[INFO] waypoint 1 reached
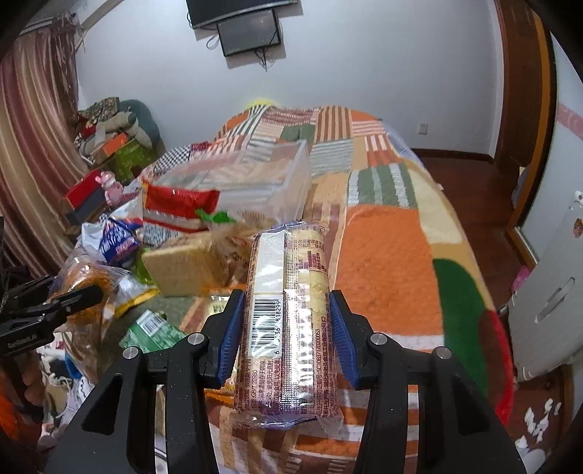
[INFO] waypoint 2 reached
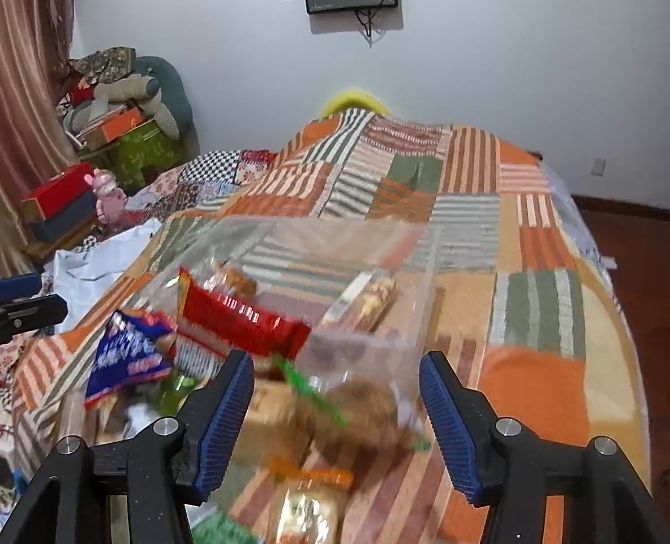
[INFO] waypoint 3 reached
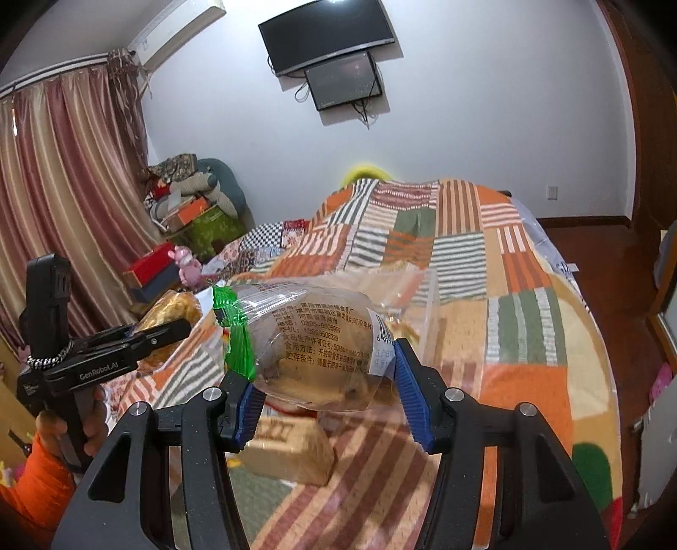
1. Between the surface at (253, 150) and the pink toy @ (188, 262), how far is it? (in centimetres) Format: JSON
{"estimate_cm": 97}
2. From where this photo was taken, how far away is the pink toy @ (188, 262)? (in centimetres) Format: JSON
{"estimate_cm": 109}
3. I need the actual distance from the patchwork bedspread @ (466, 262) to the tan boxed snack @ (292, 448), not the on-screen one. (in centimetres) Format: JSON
{"estimate_cm": 45}
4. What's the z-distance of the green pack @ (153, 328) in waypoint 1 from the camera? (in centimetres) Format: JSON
{"estimate_cm": 15}
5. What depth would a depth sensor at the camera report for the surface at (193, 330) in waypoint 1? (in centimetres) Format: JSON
{"estimate_cm": 17}
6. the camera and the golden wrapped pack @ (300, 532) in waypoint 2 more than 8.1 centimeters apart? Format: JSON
{"estimate": true}
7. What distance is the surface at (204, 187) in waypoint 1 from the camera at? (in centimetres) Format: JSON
{"estimate_cm": 44}
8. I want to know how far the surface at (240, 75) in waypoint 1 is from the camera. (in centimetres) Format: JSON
{"estimate_cm": 126}
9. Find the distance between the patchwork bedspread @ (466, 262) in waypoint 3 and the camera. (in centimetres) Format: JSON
{"estimate_cm": 46}
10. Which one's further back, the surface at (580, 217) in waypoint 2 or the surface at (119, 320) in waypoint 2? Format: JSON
{"estimate": "surface at (580, 217) in waypoint 2"}
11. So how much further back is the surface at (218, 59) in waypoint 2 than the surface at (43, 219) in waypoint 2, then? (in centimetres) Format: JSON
{"estimate_cm": 60}
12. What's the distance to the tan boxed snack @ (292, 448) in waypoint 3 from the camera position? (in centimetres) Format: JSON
{"estimate_cm": 16}
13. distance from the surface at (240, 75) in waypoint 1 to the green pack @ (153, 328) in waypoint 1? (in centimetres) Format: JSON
{"estimate_cm": 168}
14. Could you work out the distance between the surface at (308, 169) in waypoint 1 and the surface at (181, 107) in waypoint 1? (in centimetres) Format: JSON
{"estimate_cm": 166}
